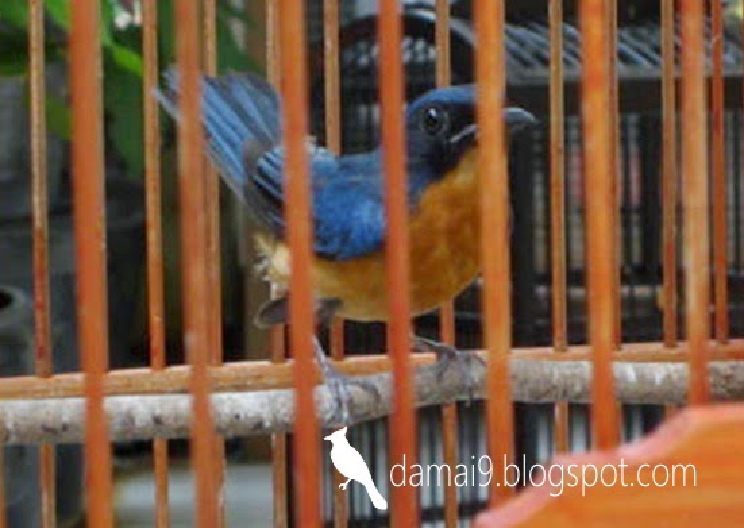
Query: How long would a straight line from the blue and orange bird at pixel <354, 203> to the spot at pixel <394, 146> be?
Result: 27.0 centimetres
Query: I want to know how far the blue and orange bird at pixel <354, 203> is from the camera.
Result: 87.3 centimetres
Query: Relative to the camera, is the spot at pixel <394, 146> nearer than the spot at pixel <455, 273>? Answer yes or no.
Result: yes
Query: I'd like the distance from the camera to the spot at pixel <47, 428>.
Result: 77.6 centimetres
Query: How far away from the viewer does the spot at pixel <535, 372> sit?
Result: 82.0 centimetres
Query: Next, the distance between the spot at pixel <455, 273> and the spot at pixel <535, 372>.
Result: 5.8 centimetres
